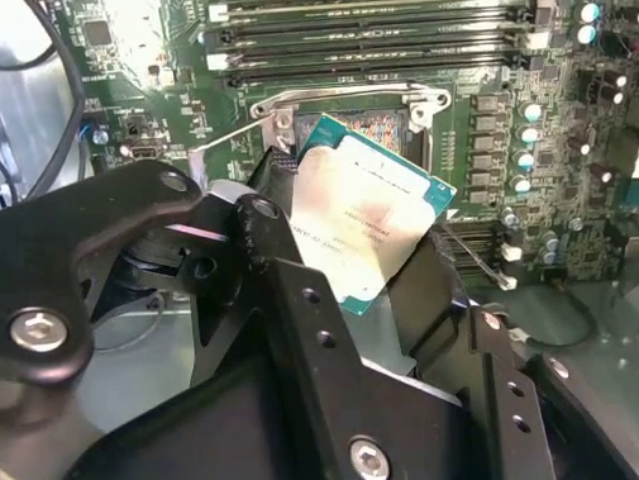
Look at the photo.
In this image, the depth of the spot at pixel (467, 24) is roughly 240 millimeters.
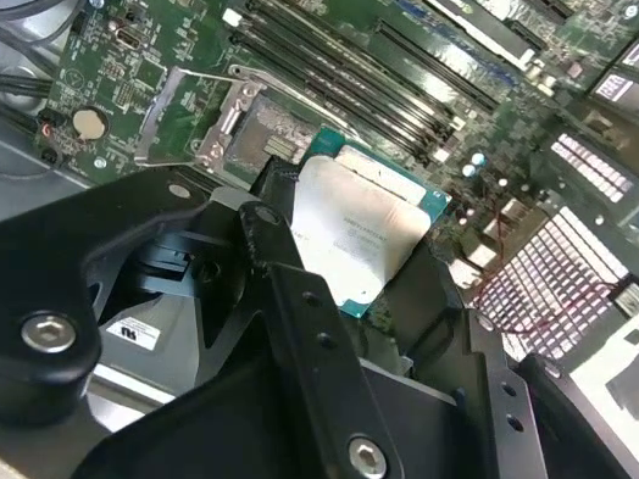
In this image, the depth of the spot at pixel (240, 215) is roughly 113 millimeters.
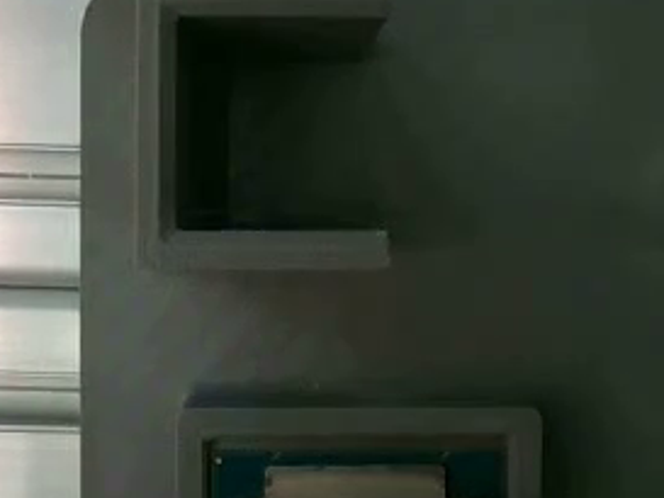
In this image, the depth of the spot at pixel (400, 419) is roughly 154 millimeters.
